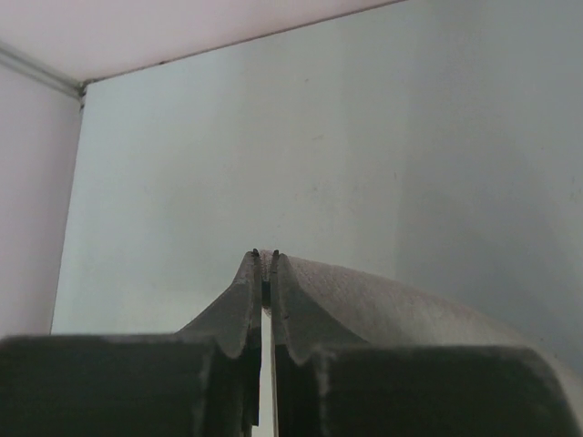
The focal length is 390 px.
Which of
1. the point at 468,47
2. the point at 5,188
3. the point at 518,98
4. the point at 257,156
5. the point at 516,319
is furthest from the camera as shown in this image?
the point at 5,188

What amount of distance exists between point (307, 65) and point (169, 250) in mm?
353

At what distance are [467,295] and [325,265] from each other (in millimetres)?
162

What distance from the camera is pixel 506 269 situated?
0.418 metres

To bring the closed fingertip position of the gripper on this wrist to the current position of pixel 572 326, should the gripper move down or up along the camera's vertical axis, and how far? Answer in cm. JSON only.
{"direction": "down", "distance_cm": 8.6}

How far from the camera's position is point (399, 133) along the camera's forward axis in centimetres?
49.2

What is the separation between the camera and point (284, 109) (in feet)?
1.874

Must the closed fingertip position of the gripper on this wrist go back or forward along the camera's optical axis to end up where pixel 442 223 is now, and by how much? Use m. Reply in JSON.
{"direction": "forward", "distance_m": 0.303}

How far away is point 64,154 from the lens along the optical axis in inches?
32.30

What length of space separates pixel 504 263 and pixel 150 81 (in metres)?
0.638

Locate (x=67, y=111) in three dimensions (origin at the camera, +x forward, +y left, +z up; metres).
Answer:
(0.827, 0.489, 0.234)

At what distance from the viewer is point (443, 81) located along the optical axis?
48.0cm

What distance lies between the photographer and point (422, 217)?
46.3 centimetres

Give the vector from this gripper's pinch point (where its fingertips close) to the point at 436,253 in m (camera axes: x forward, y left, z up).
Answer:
(0.300, -0.172, -0.022)

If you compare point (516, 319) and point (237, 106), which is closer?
point (516, 319)

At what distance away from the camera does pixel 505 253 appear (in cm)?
42.1

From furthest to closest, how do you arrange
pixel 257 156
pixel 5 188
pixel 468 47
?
pixel 5 188
pixel 257 156
pixel 468 47

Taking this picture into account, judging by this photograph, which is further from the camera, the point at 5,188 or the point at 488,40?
the point at 5,188

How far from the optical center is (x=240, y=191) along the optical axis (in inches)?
22.86

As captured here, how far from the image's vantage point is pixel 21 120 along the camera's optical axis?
2.425 feet

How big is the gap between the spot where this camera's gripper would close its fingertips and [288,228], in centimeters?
38.6

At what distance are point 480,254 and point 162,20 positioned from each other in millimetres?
548

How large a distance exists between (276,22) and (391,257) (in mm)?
380

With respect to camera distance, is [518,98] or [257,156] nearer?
[518,98]

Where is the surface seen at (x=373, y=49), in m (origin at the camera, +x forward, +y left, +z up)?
(0.528, -0.108, 0.225)

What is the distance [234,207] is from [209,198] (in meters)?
0.049

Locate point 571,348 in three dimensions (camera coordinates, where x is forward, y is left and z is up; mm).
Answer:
(383, -265, -123)
